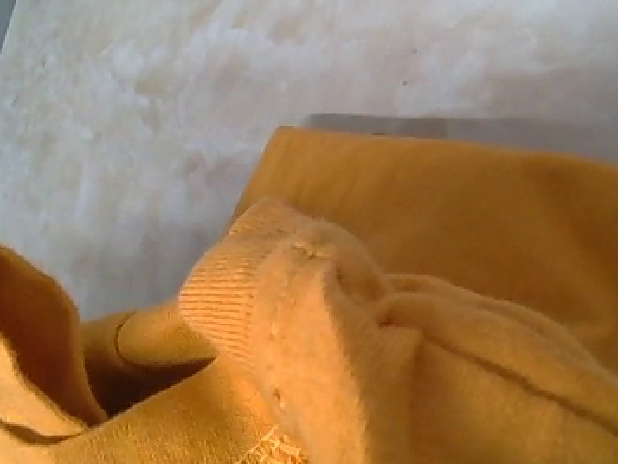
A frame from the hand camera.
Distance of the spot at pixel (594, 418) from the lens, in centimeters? approx. 6.0 cm
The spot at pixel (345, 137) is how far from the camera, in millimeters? approx. 269 mm
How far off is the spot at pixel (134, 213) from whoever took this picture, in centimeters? approx. 40.7 cm
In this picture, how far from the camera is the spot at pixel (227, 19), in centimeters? approx. 38.3 cm
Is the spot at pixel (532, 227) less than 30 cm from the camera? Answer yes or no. yes
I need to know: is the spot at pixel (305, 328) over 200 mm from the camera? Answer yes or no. no
